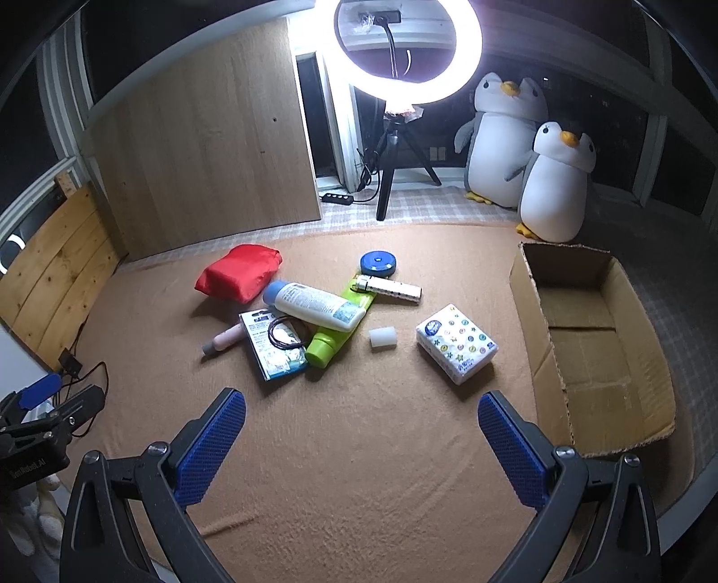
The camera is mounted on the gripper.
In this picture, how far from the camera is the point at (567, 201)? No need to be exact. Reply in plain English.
I'd say 12 in.
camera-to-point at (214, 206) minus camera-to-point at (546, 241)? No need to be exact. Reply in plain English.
Roughly 4 in.
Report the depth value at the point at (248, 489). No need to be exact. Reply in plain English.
Roughly 9 in from the viewpoint.
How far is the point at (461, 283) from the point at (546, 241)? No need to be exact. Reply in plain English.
Best guess: 8 in.
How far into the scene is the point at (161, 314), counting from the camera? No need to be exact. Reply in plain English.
It's 16 in away.
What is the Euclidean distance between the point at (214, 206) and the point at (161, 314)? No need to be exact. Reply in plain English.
I'd say 10 in.
